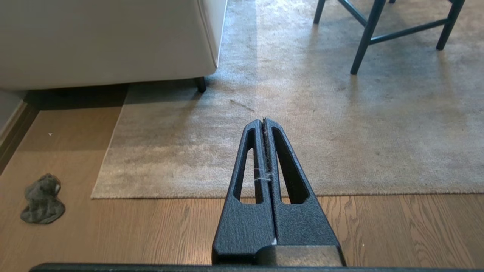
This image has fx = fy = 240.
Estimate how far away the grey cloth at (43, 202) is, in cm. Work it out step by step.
Physical span ~ 17.1 cm
Edge pixels: (40, 223), (49, 173)
Apparent span = sqrt((49 - 40)**2 + (223 - 173)**2) = 51 px
Depth = focal length * physical span / apparent span = 240 * 17.1 / 51 = 80.5 cm
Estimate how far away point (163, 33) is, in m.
0.71
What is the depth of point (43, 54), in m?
0.78
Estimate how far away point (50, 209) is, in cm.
79.8
